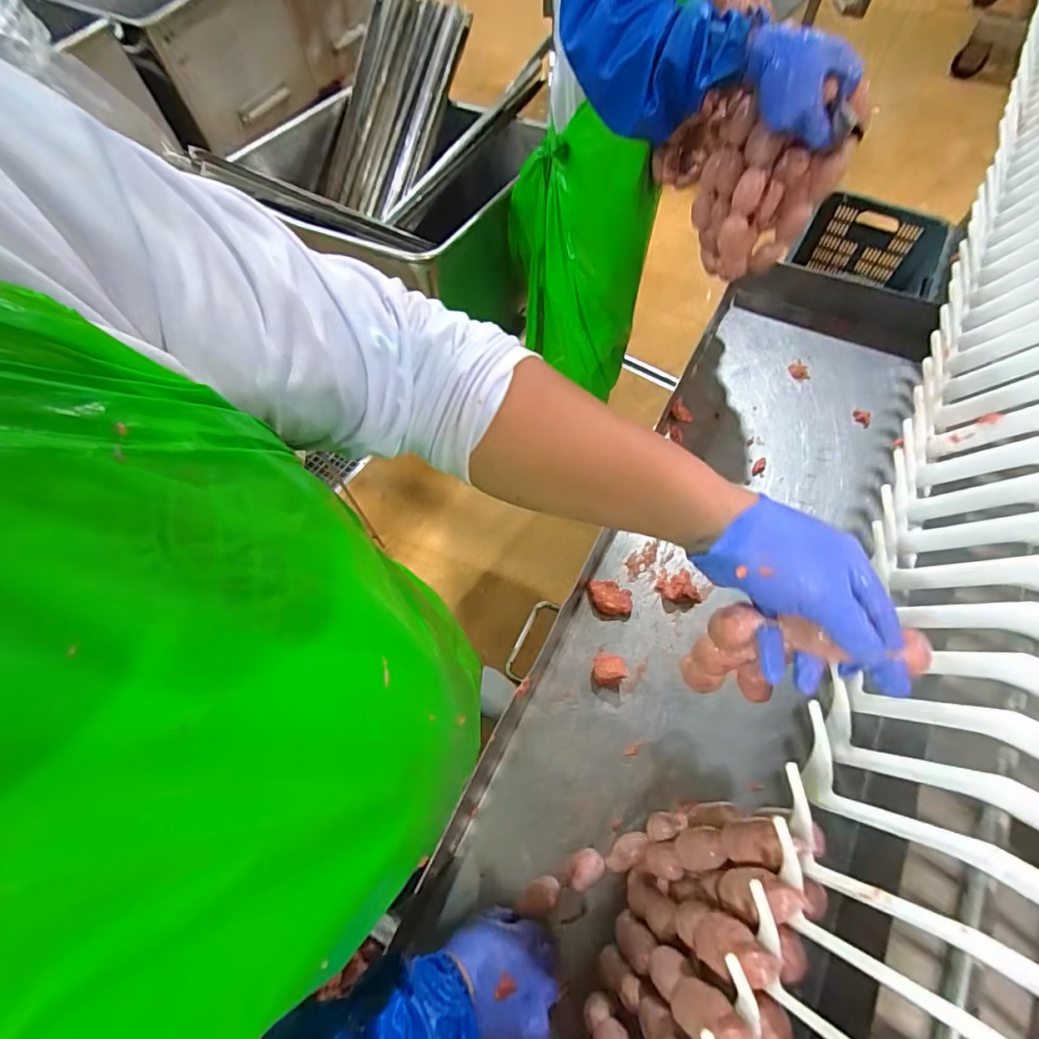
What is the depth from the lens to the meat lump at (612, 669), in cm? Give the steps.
Edge pixels: (591, 671), (628, 671)
True size parallel to the image plane: about 5.0 cm
Size in the image = 628 - 591 = 37 px
Focal length: about 500 px
Depth = focal length * true size / size in the image = 500 * 5.0 / 37 = 67.6 cm
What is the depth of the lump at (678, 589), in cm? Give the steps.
Edge pixels: (669, 573), (687, 609)
True size parallel to the image plane: about 5.7 cm
Size in the image = sqrt((687 - 669)^2 + (609 - 573)^2) = 40 px
Depth = focal length * true size / size in the image = 500 * 5.7 / 40 = 71.2 cm
